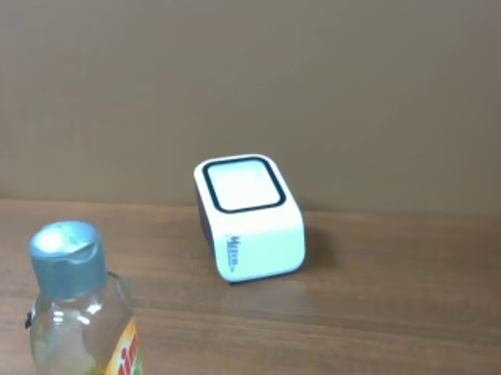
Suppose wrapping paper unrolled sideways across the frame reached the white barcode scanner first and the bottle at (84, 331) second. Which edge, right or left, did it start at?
right
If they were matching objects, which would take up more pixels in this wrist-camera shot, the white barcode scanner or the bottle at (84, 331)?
the bottle
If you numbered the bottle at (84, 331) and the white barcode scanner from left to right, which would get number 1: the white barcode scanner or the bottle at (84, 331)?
the bottle
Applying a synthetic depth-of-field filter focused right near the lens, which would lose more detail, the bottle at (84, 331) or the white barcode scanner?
the white barcode scanner
